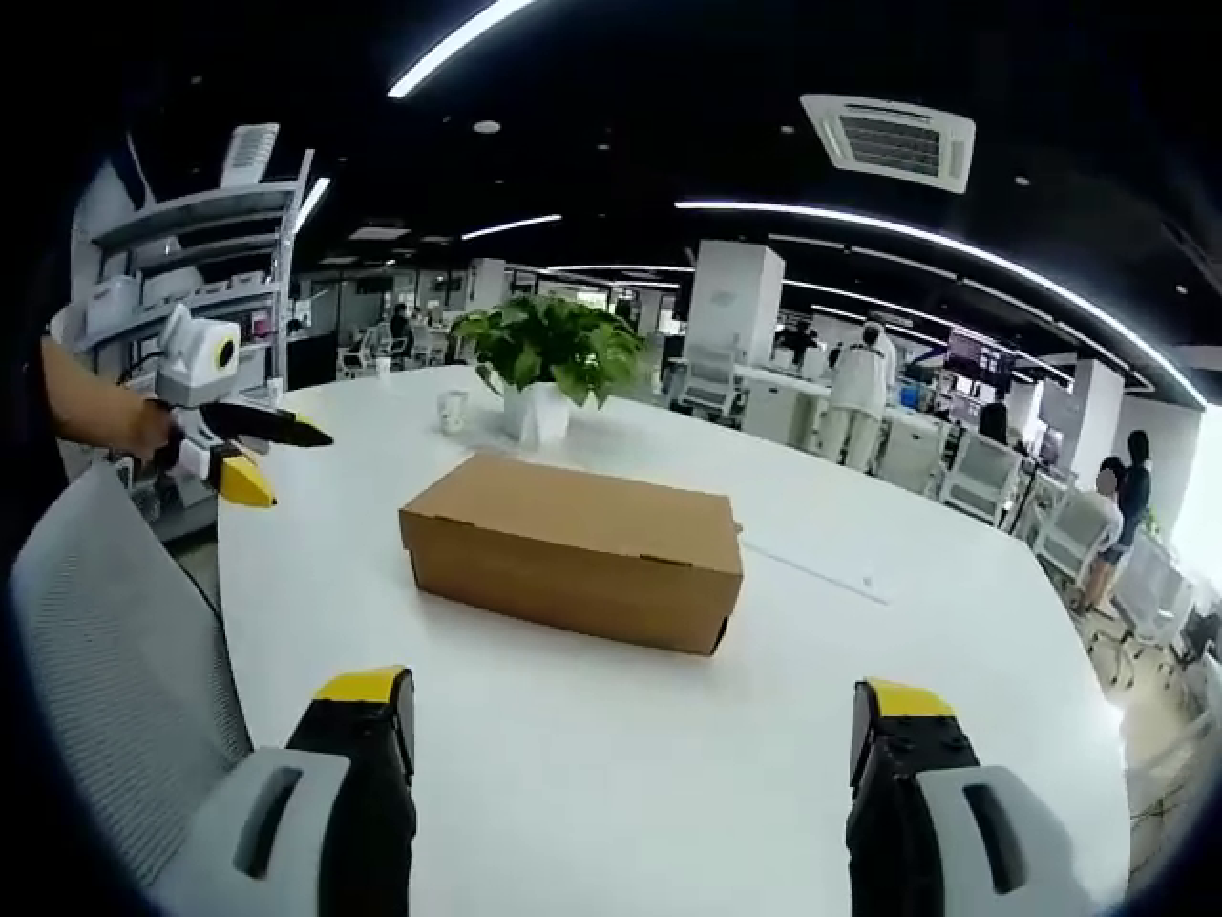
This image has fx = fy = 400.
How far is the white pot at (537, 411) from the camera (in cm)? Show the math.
Physical size ~ 13.3 cm
Opposite edges: (505, 414), (568, 414)
Size in pixels = 568 - 505 = 63 px
Depth = focal length * physical size / size in pixels = 400 * 13.3 / 63 = 84.4 cm
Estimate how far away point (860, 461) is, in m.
2.574
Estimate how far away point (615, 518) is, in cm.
35.3
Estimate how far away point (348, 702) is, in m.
0.074
